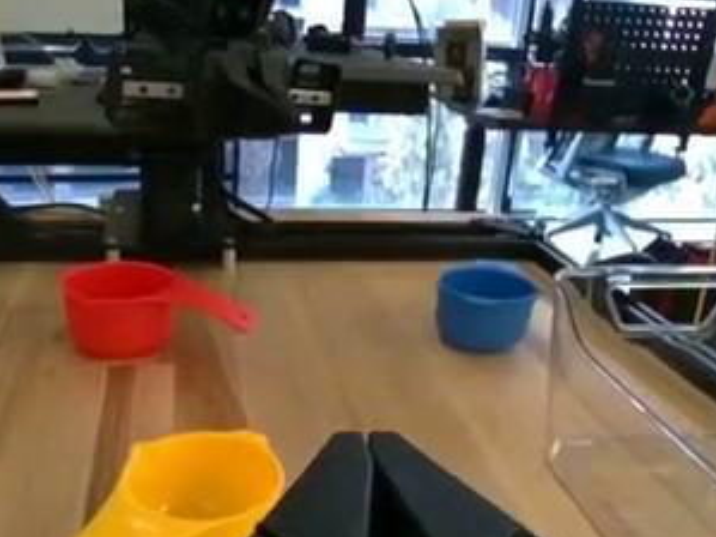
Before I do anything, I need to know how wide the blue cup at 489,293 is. About 7.0 centimetres.
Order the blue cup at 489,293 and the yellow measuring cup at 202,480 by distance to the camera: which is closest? The nearer one is the yellow measuring cup.
